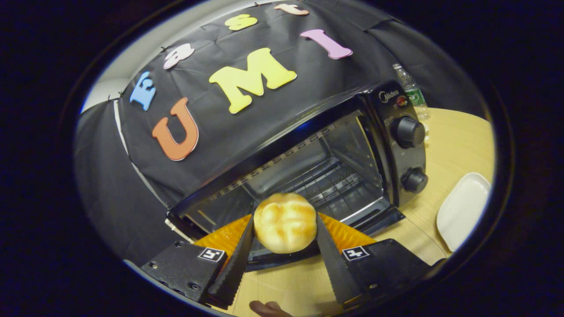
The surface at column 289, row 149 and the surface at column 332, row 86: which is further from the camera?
The surface at column 332, row 86 is the farther one.
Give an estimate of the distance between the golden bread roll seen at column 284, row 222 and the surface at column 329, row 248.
I get 51 mm.
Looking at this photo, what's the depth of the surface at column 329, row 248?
Depth: 77 mm.
